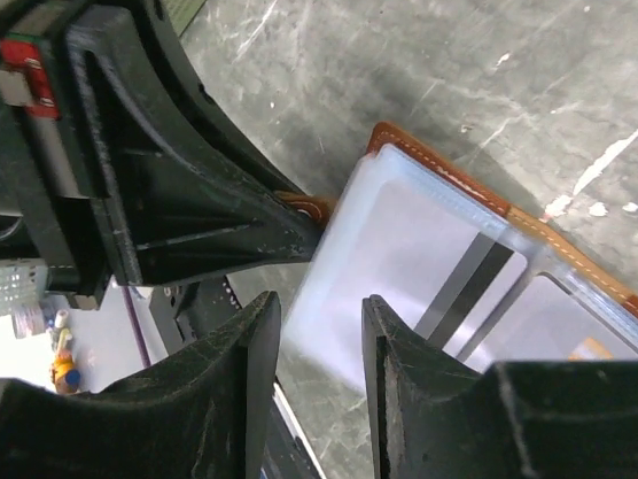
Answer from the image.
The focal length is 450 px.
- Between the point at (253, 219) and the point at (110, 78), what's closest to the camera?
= point at (110, 78)
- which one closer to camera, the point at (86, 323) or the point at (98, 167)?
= point at (98, 167)
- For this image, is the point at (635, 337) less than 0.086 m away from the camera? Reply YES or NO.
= NO
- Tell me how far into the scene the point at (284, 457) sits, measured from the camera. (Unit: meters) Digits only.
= 0.272
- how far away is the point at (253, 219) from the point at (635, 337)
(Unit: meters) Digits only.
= 0.133
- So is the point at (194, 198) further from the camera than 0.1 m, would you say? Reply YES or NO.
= YES
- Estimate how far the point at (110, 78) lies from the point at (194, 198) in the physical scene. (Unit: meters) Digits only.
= 0.055
